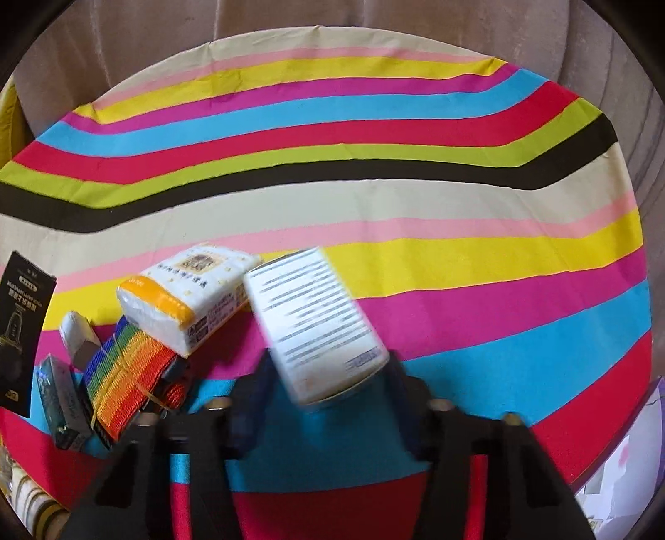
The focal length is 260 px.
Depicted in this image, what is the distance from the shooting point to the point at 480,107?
0.916ft

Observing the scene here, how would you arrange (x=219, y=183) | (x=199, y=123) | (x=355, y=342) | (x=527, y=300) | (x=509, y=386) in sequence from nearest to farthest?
1. (x=355, y=342)
2. (x=509, y=386)
3. (x=527, y=300)
4. (x=219, y=183)
5. (x=199, y=123)

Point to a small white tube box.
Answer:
(79,337)

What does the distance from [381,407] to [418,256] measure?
10.5 cm

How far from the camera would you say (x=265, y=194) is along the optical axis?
21.3 centimetres

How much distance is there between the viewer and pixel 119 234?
198 mm

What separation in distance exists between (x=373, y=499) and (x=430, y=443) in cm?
6.4

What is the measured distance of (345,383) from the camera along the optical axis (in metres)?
0.091

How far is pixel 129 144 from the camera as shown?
0.259 meters

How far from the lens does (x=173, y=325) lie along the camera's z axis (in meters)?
0.091

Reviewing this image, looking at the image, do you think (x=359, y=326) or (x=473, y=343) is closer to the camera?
(x=359, y=326)

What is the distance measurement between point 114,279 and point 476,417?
26.2cm

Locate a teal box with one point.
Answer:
[58,399]

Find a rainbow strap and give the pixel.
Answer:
(125, 382)

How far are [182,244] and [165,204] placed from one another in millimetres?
76

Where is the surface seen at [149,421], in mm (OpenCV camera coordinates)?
(-59, 45, 61)

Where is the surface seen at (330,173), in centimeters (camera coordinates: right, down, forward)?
(0.2, -10.8, 23.0)

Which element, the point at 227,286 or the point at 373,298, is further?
the point at 373,298

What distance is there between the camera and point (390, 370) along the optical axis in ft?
0.318

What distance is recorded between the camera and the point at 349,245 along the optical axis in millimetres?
177
